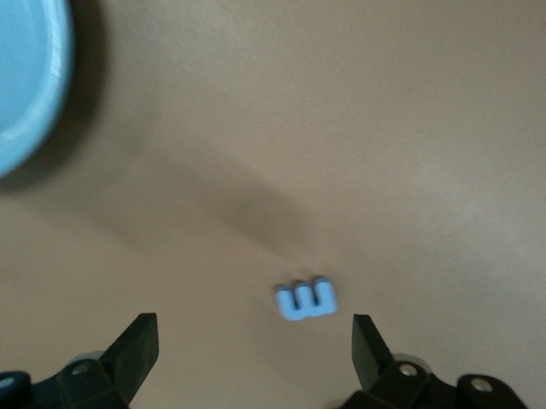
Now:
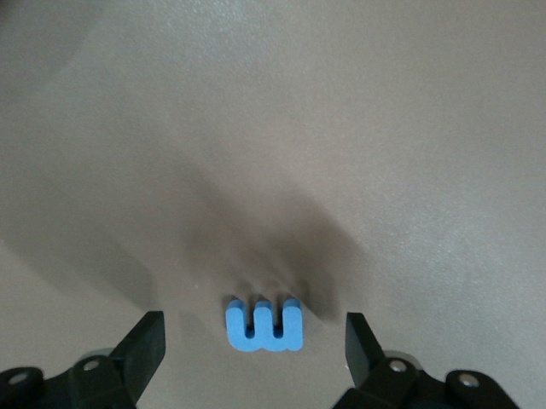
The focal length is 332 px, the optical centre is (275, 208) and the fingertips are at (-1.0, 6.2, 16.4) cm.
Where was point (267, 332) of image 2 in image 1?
[307, 303]
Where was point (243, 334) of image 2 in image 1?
[290, 308]
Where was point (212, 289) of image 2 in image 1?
[263, 280]
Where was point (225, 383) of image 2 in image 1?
[285, 347]
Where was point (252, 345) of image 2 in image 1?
[298, 315]
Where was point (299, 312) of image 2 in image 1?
[329, 285]
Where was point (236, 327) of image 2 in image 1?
[284, 304]
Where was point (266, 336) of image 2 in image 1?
[307, 306]
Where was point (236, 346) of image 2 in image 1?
[287, 318]
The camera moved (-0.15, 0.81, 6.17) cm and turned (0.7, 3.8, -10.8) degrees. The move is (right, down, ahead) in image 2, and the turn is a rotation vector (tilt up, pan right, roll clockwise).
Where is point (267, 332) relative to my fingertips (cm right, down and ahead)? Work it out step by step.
In image 1: (307, 303)
Lens distortion: small
With the camera's turn undone = (307, 303) rotated by (-0.7, -3.8, 10.8) degrees = (266, 309)
Parallax in y = 309 - 332 = -23 px
Pixels from centre = 309 - 208 = 101 px
Depth = (focal length × move down - pixels from centre × move ahead) / parallax = (332 × 0.81 - 101 × 6.17) / (-23) = (268.92 - 623.17) / (-23) = -354.25 / (-23) = 15.4 cm
Right of the camera = (x - centre x) × depth / focal length = (267 - 275) × 15.4 / 332 = -0.4 cm
Down from the camera = (y - centre y) × depth / focal length = (332 - 208) × 15.4 / 332 = 5.8 cm
From the fingertips = (right, down, depth) - fingertips = (-0.4, 5.8, 15.4) - (-1.0, 6.2, 16.4) = (0.6, -0.4, -1.0) cm
If I closed now, would that point be between the fingertips? yes
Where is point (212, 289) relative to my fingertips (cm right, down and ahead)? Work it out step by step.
In image 1: (263, 280)
Lens distortion: small
With the camera's turn undone = (263, 280) rotated by (-0.7, -3.8, 10.8) degrees = (227, 279)
Parallax in x = 227 - 212 = 15 px
Pixels from centre = 227 - 275 = -48 px
Depth = (focal length × move right - pixels from centre × move ahead) / parallax = (332 × (-0.15) - (-48) × 6.17) / 15 = (-49.8 - (-296.16)) / 15 = 246.36 / 15 = 16.4 cm
Right of the camera = (x - centre x) × depth / focal length = (212 - 275) × 16.4 / 332 = -3.1 cm
Down from the camera = (y - centre y) × depth / focal length = (289 - 208) × 16.4 / 332 = 4.0 cm
From the fingertips = (right, down, depth) - fingertips = (-3.1, 4.0, 16.4) - (-1.0, 6.2, 16.4) = (-2.1, -2.2, 0.0) cm
If I closed now, would that point be between the fingertips? no
